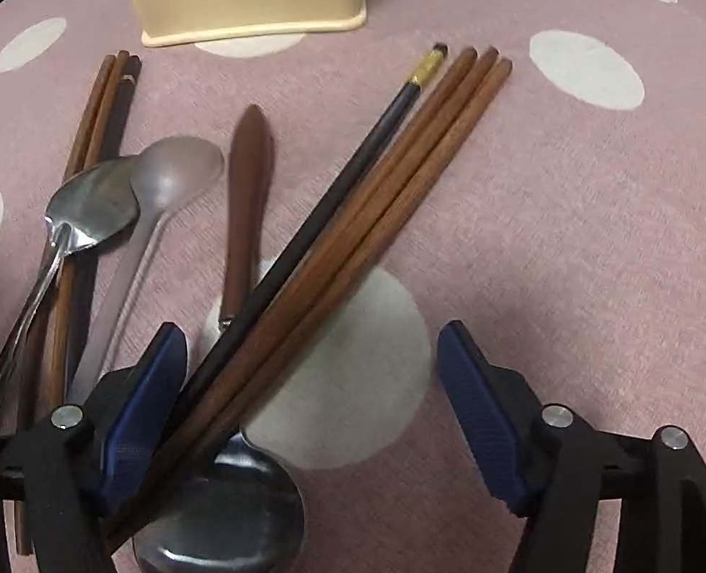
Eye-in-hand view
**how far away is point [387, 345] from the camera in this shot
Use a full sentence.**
In this image, the depth of point [387, 345] is roughly 132 millimeters.

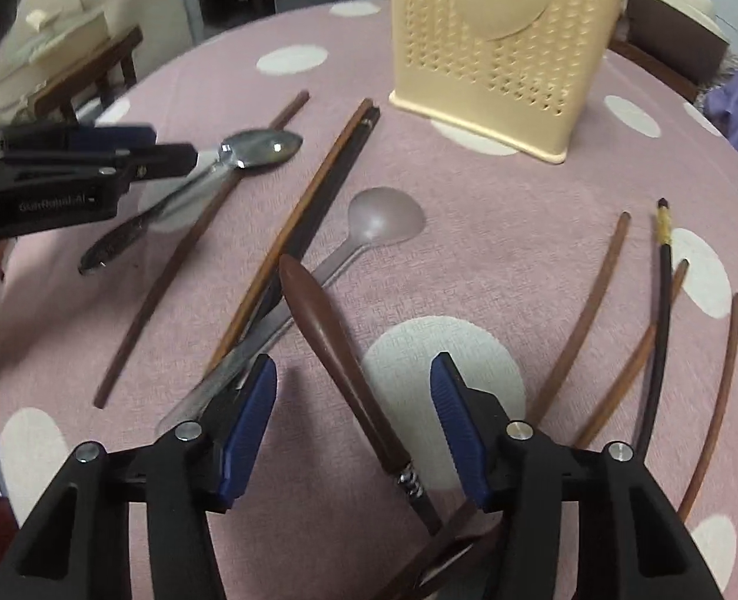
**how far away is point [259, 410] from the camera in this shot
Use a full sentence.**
In this image, the depth of point [259, 410] is roughly 97 millimeters.

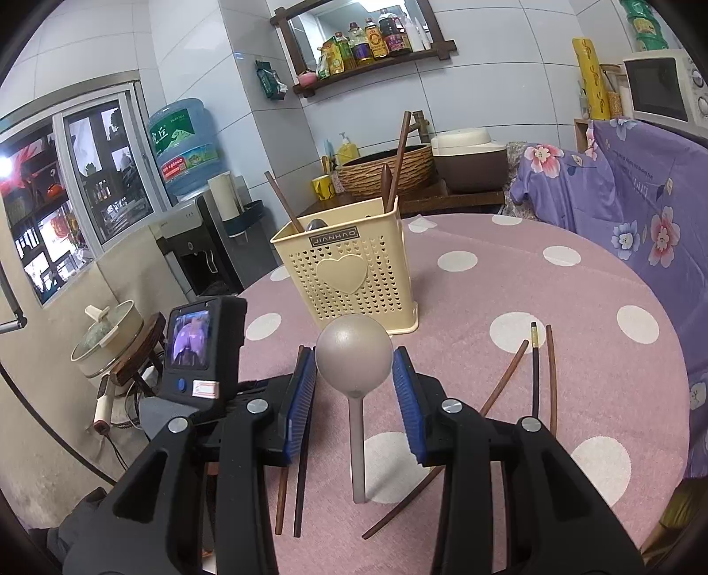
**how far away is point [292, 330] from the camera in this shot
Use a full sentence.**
In this image, the depth of point [292, 330] is roughly 409 millimeters.

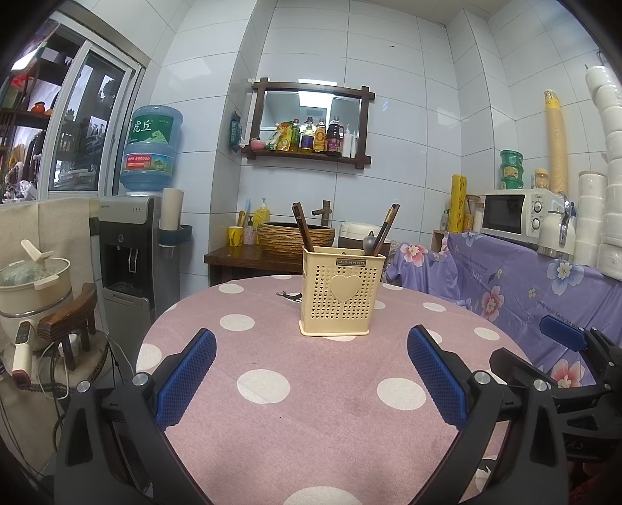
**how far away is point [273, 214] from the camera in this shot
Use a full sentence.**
In this image, the depth of point [273, 214] is roughly 1416 millimeters.

